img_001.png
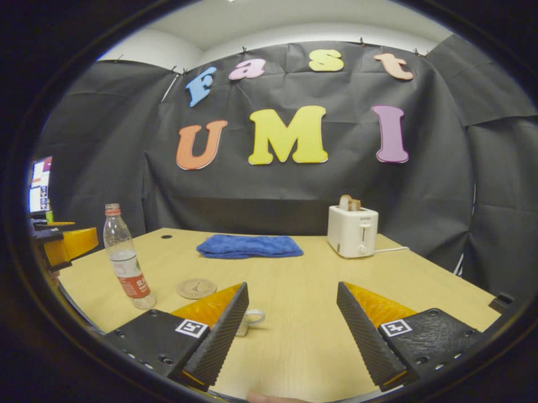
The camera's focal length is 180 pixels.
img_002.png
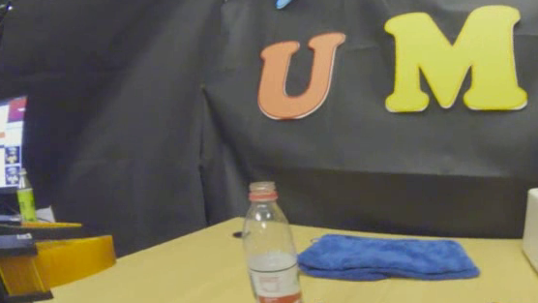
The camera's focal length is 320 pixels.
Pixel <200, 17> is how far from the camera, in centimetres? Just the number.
112.5

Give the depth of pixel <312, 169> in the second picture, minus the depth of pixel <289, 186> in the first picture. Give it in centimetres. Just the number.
12.5

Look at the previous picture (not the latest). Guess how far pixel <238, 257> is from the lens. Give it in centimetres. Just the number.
53.5

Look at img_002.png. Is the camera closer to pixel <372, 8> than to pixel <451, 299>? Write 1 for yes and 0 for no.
0

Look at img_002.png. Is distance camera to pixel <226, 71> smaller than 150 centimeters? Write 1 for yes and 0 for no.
1

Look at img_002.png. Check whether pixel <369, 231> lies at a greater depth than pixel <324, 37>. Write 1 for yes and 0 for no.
0

